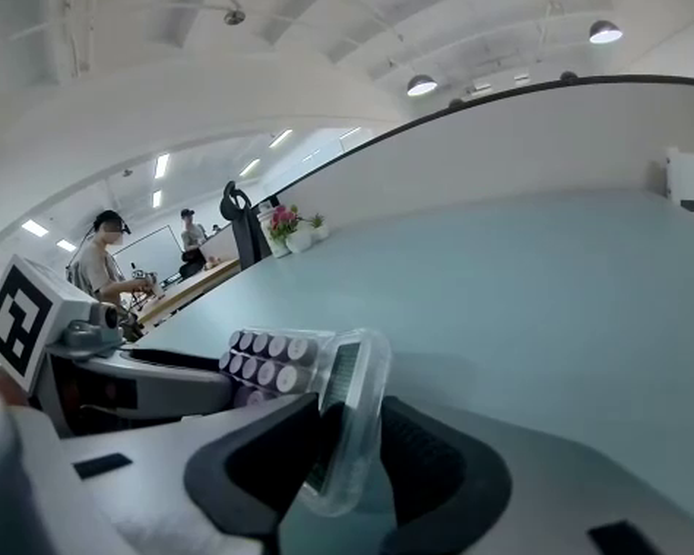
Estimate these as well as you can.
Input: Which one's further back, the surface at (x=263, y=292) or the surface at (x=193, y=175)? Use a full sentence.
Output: Of the surface at (x=263, y=292) and the surface at (x=193, y=175), the one with the larger depth is the surface at (x=193, y=175).
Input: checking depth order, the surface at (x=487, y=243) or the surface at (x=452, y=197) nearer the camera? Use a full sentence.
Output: For the surface at (x=487, y=243) versus the surface at (x=452, y=197), closer to the camera is the surface at (x=487, y=243).
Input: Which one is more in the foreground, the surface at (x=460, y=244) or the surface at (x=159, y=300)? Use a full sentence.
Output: For the surface at (x=460, y=244) versus the surface at (x=159, y=300), closer to the camera is the surface at (x=460, y=244).
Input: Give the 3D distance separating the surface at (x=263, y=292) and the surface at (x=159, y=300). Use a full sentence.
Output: Going straight from the surface at (x=263, y=292) to the surface at (x=159, y=300) covers 137.5 cm.
